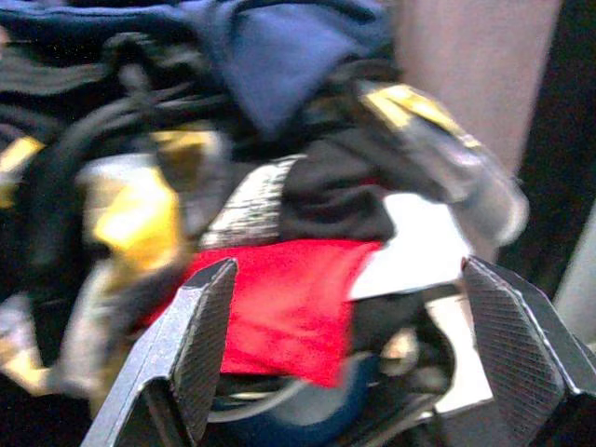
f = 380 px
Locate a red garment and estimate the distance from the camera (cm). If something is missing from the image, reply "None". (278, 297), 18.4 centimetres
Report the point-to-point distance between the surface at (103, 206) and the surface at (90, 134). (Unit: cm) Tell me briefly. About 4.5 centimetres.
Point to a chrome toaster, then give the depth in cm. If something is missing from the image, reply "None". None
